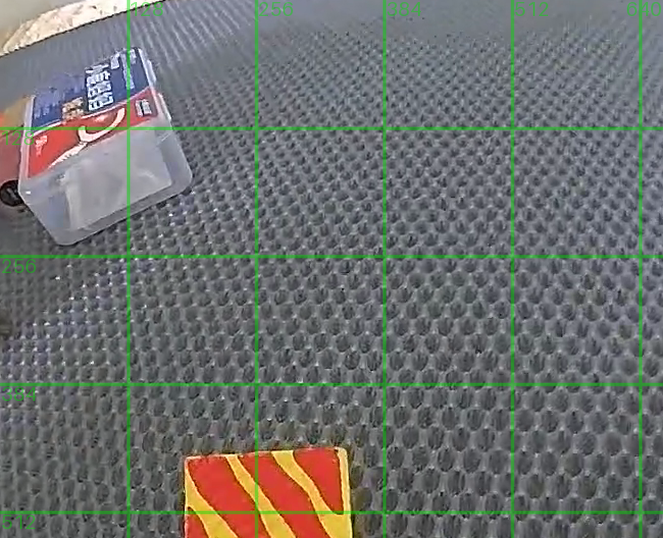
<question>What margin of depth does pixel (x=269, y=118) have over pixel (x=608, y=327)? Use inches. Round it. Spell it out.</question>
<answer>four inches</answer>
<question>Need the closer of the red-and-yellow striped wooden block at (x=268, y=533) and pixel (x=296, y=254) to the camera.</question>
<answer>the red-and-yellow striped wooden block at (x=268, y=533)</answer>
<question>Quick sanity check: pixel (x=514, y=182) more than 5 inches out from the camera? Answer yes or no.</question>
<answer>yes</answer>
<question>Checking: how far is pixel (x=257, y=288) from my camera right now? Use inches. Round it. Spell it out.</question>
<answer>eight inches</answer>
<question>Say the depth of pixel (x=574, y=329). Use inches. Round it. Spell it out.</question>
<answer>seven inches</answer>
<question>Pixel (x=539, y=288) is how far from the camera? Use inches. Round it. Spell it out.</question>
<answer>seven inches</answer>
